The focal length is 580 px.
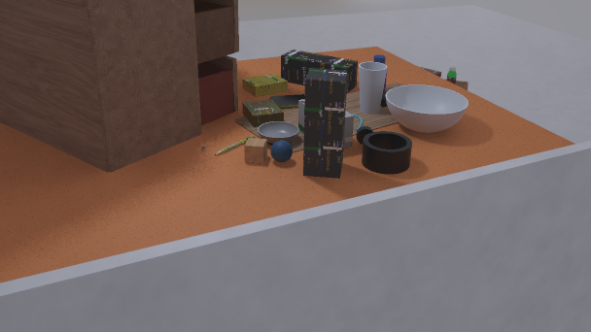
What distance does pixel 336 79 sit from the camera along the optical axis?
1.016 m

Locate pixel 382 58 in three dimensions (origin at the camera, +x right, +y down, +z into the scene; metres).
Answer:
(0.220, -0.272, 1.452)

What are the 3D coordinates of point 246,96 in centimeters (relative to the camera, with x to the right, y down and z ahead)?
(-12.1, -17.4, 147.0)

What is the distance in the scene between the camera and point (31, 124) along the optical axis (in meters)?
1.219

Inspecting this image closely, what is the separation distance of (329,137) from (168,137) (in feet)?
1.116

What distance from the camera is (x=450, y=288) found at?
0.835 metres

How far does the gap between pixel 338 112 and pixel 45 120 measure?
57.9 centimetres

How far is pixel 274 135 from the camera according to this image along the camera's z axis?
1247mm

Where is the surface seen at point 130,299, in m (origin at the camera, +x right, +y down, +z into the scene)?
(-0.164, 0.134, 0.610)

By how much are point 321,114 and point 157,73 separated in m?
0.325

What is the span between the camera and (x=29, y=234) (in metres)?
0.926

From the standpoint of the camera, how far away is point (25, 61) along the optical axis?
3.754 feet

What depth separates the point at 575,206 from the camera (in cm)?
88.9

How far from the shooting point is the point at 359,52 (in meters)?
1.843

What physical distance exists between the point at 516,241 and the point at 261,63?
1046 millimetres

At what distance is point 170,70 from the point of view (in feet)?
3.744

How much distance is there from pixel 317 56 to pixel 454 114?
0.468 meters
